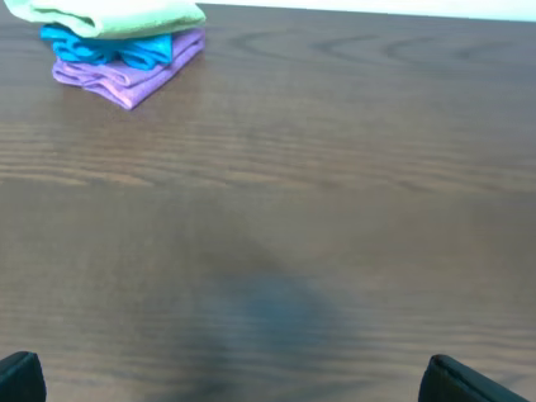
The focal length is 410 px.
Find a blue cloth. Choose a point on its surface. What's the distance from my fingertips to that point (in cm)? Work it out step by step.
Where the fingertips would meet: pixel (223, 374), depth ~ 9.5 cm
Blue cloth: pixel (142, 52), depth ~ 43.0 cm
Ahead = object depth - fingertip depth = 43.0 - 9.5 = 33.5 cm
Right of the fingertips ~ -8.8 cm
Down from the fingertips ~ -21.9 cm
Distance = sqrt(ahead**2 + right**2 + down**2) = sqrt(33.5**2 + (-8.8)**2 + (-21.9)**2) = 41.0 cm
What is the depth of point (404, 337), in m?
0.317
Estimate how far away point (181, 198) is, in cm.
37.8
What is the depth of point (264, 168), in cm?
40.7
